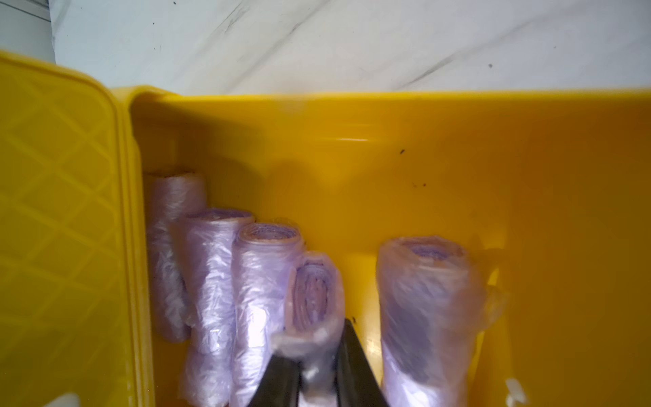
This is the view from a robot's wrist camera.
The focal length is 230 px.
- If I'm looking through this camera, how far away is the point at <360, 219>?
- about 5.3 inches
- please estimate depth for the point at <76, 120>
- about 2.4 inches
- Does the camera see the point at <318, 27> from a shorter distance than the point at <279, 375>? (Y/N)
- N
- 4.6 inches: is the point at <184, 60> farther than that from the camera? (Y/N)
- Y
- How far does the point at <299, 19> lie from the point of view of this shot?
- about 7.6 inches
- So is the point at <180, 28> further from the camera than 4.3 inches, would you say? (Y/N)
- Y
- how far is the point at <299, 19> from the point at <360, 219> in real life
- about 6.7 inches
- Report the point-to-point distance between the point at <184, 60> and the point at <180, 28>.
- about 1.2 inches
